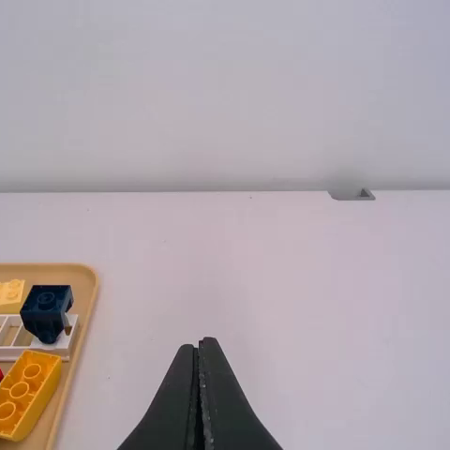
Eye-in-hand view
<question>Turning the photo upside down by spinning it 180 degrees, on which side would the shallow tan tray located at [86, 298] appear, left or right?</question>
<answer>right</answer>
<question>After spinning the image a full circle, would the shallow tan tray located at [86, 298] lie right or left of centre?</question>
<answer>left</answer>
